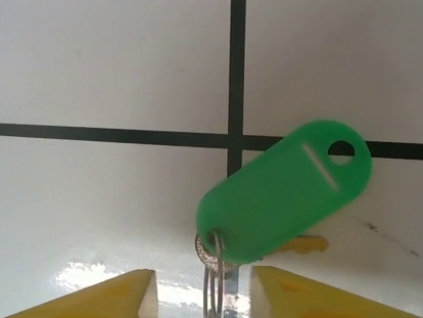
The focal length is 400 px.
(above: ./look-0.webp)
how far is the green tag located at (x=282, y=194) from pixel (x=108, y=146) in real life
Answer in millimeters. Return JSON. {"estimate_mm": 50}
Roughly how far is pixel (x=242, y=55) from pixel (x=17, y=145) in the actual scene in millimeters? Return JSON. {"estimate_mm": 74}
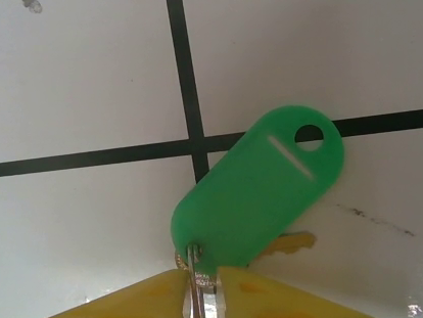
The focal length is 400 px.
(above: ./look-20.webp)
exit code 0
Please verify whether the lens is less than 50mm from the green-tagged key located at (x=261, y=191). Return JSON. {"estimate": false}
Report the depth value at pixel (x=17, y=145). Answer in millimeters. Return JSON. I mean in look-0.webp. {"estimate_mm": 122}
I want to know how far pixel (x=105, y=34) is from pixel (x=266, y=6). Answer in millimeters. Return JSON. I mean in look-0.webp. {"estimate_mm": 44}
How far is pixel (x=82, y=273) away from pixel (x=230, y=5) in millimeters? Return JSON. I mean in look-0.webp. {"estimate_mm": 90}
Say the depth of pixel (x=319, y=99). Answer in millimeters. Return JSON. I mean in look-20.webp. {"estimate_mm": 91}
